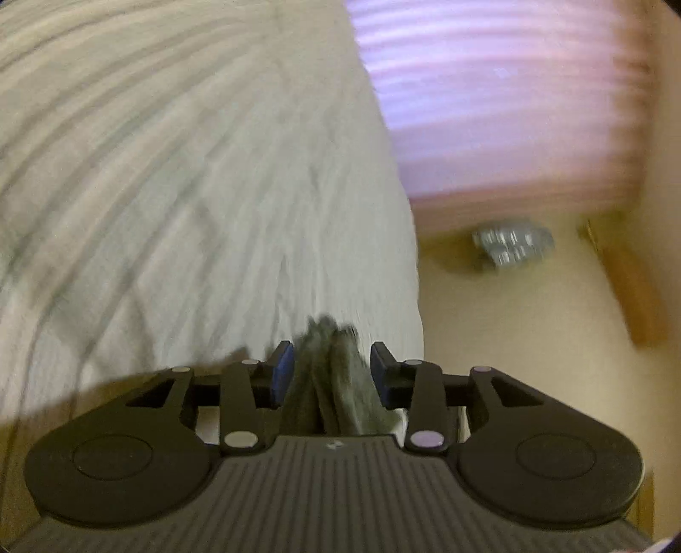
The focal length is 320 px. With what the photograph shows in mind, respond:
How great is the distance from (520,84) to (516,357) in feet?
6.13

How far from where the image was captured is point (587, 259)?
2197 mm

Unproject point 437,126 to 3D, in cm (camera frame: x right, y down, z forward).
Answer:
(63.8, -97.2, 179.2)

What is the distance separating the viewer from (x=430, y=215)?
2281 millimetres

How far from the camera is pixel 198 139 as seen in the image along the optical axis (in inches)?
6.28

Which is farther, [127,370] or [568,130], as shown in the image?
[568,130]

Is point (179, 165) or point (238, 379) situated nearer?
point (238, 379)

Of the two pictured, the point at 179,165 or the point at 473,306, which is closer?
the point at 179,165

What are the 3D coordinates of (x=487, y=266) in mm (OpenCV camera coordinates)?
(1233, -102, 2415)

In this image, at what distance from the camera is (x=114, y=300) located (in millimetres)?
98

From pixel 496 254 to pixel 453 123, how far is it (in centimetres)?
106.9

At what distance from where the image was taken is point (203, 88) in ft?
0.54

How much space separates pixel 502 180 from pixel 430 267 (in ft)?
3.04

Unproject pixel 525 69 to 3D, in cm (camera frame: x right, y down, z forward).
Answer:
(118.2, -132.4, 141.7)

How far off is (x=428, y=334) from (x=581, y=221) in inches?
77.03

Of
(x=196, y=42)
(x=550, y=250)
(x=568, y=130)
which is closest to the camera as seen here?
(x=196, y=42)

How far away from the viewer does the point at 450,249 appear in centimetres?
254.1

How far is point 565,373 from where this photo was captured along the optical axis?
5.822 feet

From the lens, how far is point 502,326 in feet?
6.94

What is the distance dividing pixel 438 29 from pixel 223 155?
1.87 m

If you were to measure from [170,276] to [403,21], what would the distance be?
1897 millimetres

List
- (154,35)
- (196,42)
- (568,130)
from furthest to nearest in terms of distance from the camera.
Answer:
(568,130) > (196,42) > (154,35)

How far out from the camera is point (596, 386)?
1.63 m
